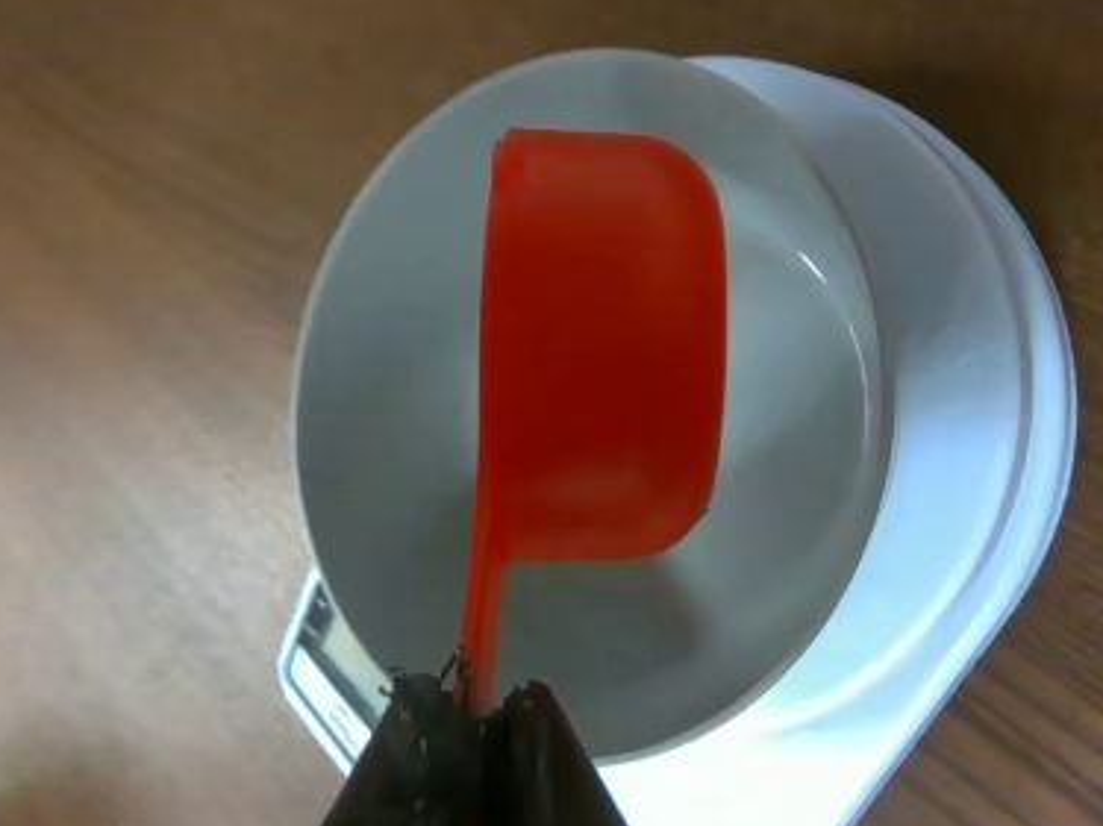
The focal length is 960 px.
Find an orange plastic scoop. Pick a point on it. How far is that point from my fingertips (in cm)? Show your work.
Where the fingertips would meet: pixel (489, 728), depth ≈ 9.5 cm
Orange plastic scoop: pixel (607, 271), depth ≈ 10.1 cm
Forward = object depth - fingertip depth = 10.1 - 9.5 = 0.6 cm
Right of the fingertips ≈ 1.2 cm
Down from the fingertips ≈ -4.6 cm
Distance = sqrt(forward^2 + right^2 + down^2) = sqrt(0.6^2 + 1.2^2 + (-4.6)^2) = 4.8 cm
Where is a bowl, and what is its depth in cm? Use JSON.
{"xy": [660, 639], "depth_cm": 18.4}
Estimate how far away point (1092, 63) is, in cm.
19.2
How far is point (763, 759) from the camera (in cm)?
19.4
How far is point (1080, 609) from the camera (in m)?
0.18
